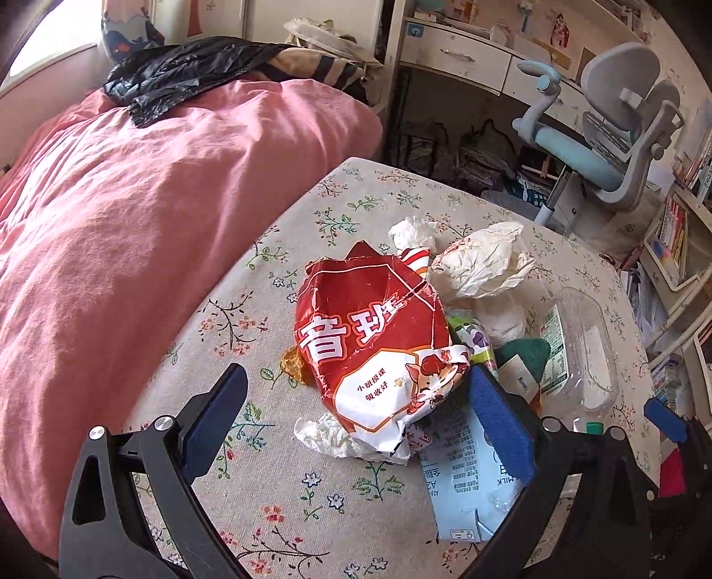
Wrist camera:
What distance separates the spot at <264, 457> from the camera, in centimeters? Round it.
About 13 cm
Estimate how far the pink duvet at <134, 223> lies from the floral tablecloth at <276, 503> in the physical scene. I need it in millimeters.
About 224 mm
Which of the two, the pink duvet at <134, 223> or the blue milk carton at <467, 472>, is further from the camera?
The pink duvet
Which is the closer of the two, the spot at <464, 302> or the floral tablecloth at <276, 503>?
The floral tablecloth at <276, 503>
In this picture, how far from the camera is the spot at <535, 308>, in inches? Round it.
About 9 in
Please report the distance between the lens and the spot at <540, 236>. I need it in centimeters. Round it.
About 32 cm
